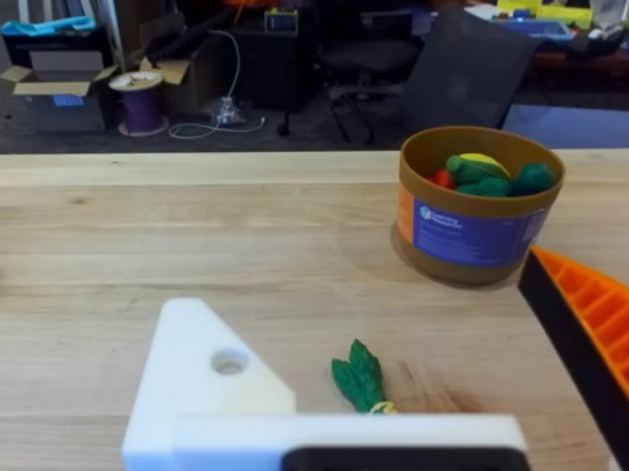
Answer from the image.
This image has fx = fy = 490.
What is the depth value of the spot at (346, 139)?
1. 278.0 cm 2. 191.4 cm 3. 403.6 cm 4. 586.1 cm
1
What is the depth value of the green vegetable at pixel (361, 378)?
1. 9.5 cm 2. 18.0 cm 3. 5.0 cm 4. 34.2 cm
4
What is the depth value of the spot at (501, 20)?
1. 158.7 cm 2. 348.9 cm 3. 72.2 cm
1
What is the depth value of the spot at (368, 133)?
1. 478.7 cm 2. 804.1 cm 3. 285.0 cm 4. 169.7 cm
3
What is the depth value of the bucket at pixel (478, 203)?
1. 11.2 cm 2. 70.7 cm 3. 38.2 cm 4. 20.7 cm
3
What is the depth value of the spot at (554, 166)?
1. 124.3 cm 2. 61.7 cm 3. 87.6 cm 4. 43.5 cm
4
